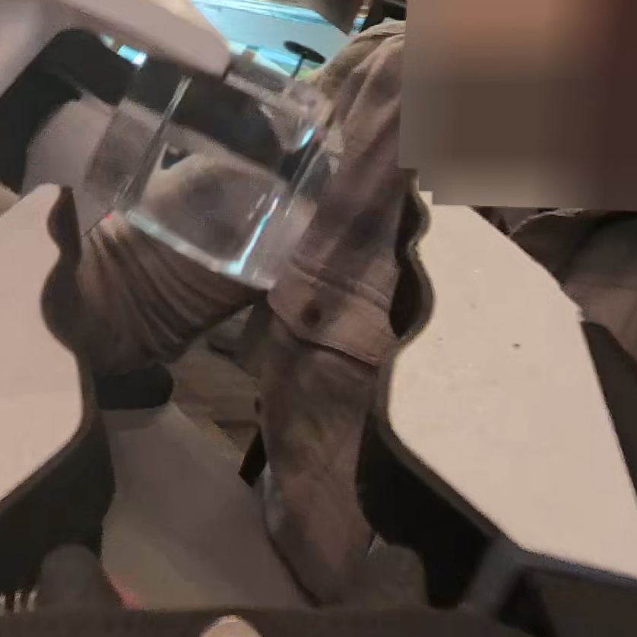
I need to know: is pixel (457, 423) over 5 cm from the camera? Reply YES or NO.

YES.

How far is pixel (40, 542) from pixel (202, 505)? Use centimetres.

approx 36.1 cm

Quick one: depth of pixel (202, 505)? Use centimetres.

I'd say 41.4 cm.

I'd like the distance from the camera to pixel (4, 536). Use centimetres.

Maybe 6.3 cm.

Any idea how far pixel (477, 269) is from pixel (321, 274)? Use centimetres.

~28.3 cm

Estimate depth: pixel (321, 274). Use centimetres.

That's 38.4 cm.

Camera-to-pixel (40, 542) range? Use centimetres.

The camera is 6.8 cm from pixel (40, 542).

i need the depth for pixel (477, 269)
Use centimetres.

10.2 cm from the camera.

